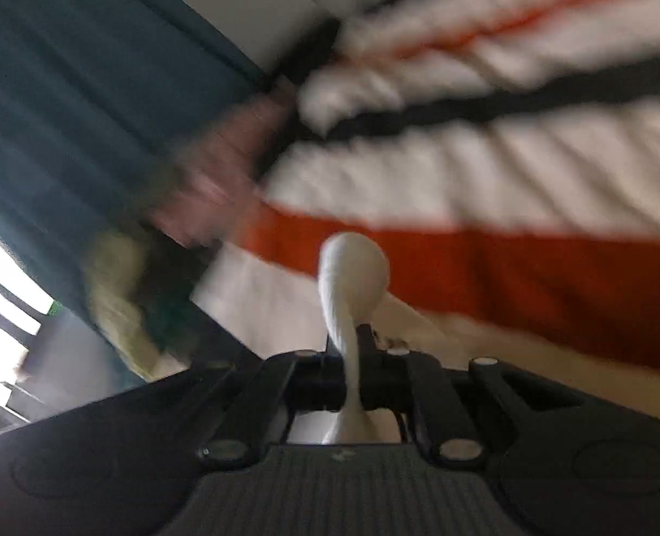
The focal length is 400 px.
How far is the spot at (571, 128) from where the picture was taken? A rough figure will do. Depth: 26 cm.
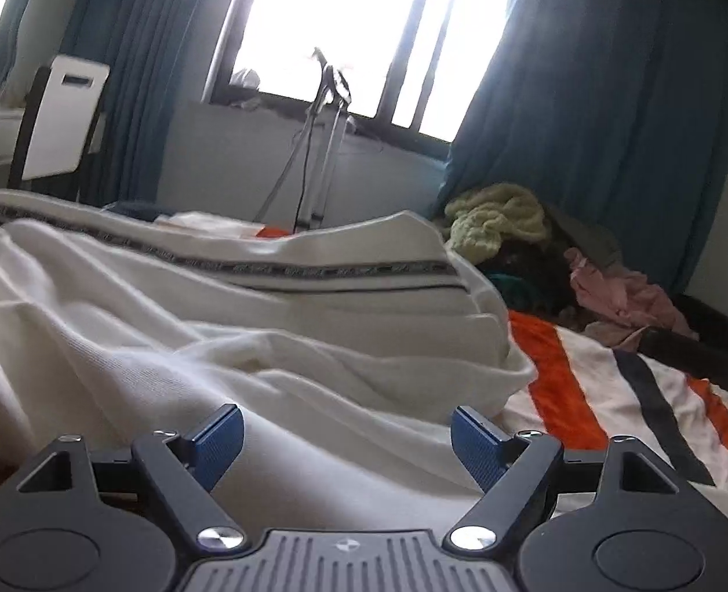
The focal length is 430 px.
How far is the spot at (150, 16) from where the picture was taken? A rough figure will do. Depth: 135 cm.
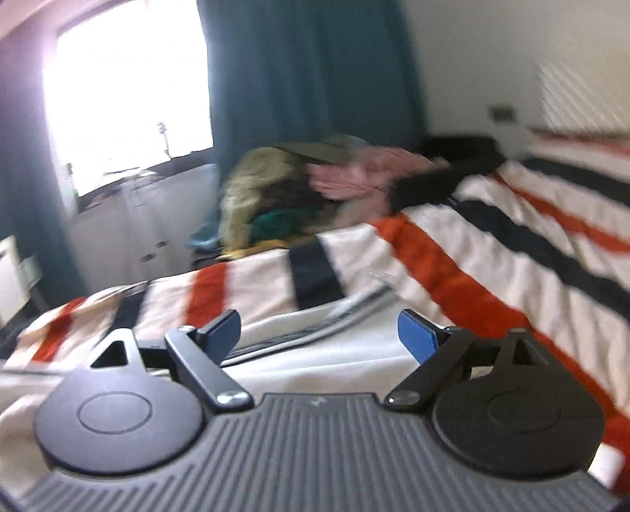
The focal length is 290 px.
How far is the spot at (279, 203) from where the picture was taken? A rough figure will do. Depth: 123 cm.
